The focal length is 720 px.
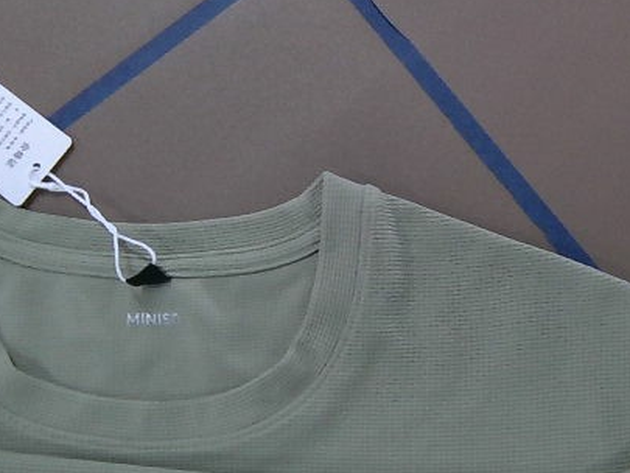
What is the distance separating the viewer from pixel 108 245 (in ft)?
1.087

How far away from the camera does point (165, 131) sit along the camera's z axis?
34.2cm

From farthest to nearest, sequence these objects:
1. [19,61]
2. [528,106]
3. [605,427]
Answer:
[19,61] → [528,106] → [605,427]

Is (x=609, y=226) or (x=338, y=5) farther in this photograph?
(x=338, y=5)

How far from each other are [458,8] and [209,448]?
230 millimetres

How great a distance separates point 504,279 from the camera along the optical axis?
0.312 meters

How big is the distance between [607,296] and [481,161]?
0.268ft

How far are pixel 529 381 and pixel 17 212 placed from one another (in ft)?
0.785

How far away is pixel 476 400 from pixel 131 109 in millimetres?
206

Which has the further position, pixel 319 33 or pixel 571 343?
pixel 319 33

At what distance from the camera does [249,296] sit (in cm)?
32.2

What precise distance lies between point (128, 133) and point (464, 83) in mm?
157

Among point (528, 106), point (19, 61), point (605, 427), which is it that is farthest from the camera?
point (19, 61)

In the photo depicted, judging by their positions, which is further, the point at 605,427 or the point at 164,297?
the point at 164,297

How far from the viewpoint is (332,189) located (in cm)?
32.8

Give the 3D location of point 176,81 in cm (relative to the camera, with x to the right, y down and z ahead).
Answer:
(-6.5, -7.2, 34.6)

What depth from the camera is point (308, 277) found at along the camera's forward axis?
323 mm

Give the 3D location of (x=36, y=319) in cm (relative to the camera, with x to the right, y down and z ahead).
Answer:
(-12.3, 3.7, 32.7)

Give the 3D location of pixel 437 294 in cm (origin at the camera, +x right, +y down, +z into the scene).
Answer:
(5.4, 2.6, 31.3)

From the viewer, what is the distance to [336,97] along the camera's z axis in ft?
1.103

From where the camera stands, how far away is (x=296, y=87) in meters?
0.339

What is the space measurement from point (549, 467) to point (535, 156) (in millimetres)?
137

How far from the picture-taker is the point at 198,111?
0.342m
